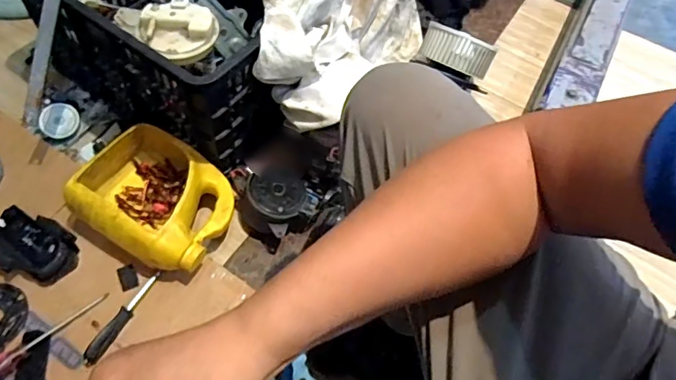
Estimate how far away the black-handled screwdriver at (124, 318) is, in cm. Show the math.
Edge pixels: (159, 271), (85, 365)
True span across the view: about 17.2 cm
Span in pixels = sqrt((159 - 85)^2 + (365 - 271)^2) = 120 px
Focal length: about 490 px
Distance = focal length * true span / span in pixels = 490 * 17.2 / 120 = 70.2 cm
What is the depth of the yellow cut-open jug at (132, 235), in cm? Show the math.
Edge pixels: (80, 167), (203, 260)
True span across the view: about 24.2 cm
Span in pixels = sqrt((203 - 80)^2 + (260 - 167)^2) = 154 px
Distance = focal length * true span / span in pixels = 490 * 24.2 / 154 = 77.0 cm
